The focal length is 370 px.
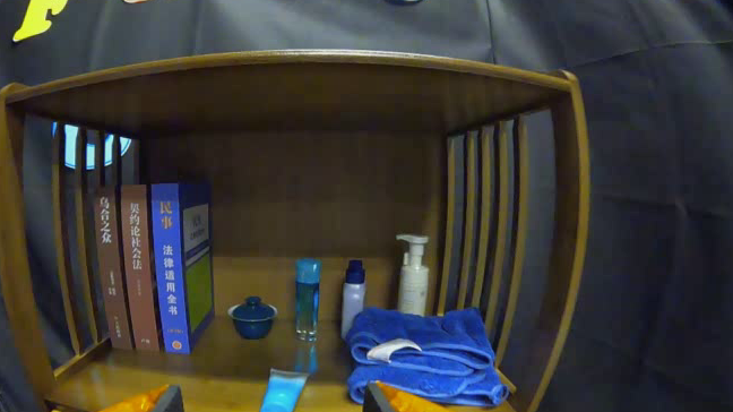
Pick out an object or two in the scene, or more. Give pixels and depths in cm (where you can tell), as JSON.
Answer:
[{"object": "blue cap", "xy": [354, 273], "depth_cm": 52.8}, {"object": "countertop", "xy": [200, 388], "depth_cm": 34.4}, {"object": "blue tube", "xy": [279, 397], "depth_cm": 32.0}, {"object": "small blue lidded cup", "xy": [253, 317], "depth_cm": 49.7}, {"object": "clear blue bottle", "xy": [307, 298]}, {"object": "white pump bottle", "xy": [413, 275], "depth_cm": 54.5}]

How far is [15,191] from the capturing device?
237 millimetres

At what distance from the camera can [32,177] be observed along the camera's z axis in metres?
0.774

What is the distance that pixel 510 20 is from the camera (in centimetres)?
107.5

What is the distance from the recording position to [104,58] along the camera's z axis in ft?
2.818

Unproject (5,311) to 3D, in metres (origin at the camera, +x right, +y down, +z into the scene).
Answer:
(-1.179, 0.379, 0.738)

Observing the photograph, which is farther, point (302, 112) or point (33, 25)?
point (33, 25)

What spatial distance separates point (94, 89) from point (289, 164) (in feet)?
1.219

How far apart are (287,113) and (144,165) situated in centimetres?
30.6

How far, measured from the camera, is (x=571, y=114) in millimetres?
307

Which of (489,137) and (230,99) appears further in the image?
(489,137)

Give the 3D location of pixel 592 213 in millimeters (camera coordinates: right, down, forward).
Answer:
(574, 1, 805)

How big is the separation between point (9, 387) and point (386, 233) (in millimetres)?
1462

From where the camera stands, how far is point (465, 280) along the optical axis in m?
0.531

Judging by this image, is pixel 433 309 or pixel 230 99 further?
pixel 433 309

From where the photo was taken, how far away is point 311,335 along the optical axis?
528mm

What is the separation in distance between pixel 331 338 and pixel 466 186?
33.4cm

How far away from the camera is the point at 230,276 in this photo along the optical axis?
0.590m
